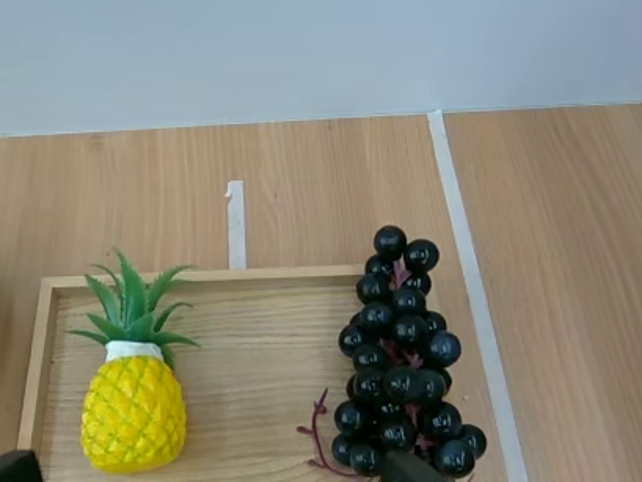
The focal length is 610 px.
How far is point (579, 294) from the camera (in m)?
0.417
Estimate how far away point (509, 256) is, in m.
0.432
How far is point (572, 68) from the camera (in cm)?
45.8
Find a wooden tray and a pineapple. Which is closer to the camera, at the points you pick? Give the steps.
Wooden tray: pixel (267, 325), depth ≈ 40.3 cm
Pineapple: pixel (135, 408), depth ≈ 32.0 cm
Comparison: 32.0 < 40.3
Answer: pineapple
